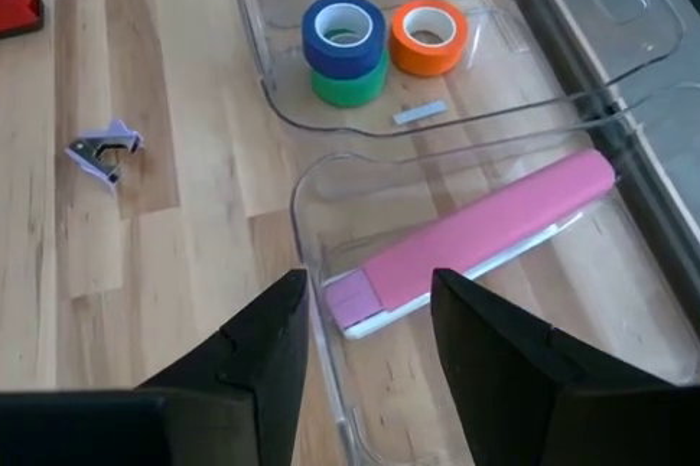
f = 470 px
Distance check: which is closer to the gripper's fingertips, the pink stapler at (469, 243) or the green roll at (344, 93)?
the pink stapler

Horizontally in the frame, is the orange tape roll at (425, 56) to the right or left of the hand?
right

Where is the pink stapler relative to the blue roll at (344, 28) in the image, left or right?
right

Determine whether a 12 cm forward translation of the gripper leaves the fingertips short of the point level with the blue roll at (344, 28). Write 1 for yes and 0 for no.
1

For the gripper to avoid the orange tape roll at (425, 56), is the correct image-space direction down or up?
down

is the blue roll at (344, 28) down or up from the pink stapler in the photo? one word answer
up

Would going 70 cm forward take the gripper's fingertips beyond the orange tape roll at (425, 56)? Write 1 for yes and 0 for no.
1

